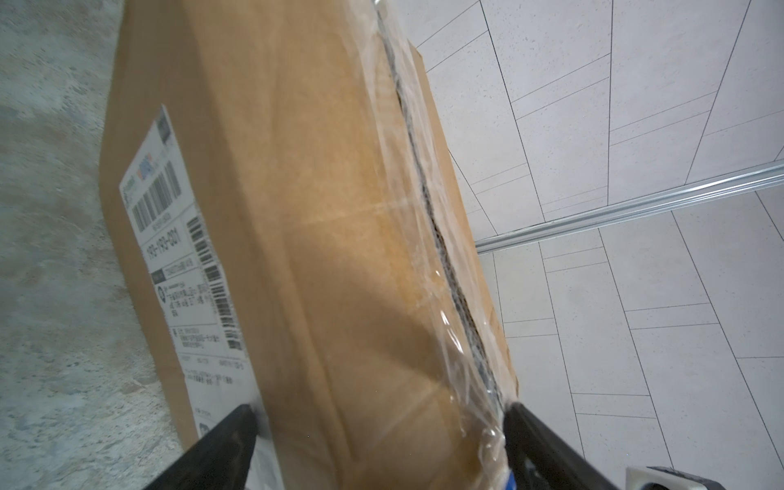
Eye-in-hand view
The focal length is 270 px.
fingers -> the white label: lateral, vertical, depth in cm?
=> 7.8 cm to the left; 5.4 cm up; 3.7 cm forward
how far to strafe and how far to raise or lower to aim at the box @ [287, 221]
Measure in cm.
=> 2.3 cm to the left; 6.4 cm up
